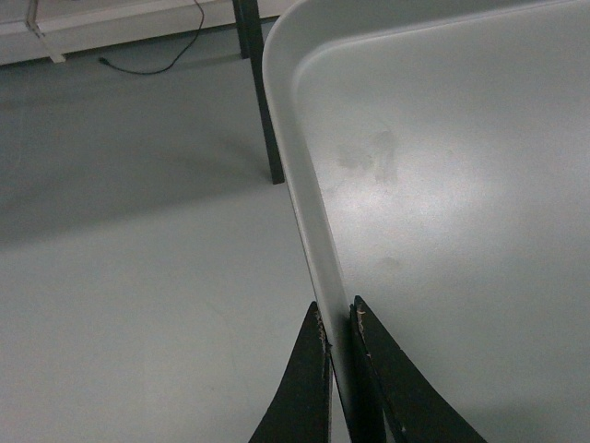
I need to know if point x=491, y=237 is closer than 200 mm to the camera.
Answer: Yes
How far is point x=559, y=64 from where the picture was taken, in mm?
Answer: 129 mm
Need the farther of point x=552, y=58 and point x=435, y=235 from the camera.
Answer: Point x=552, y=58
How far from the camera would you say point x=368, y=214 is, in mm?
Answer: 112 mm
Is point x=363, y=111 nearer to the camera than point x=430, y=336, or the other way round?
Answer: Point x=430, y=336
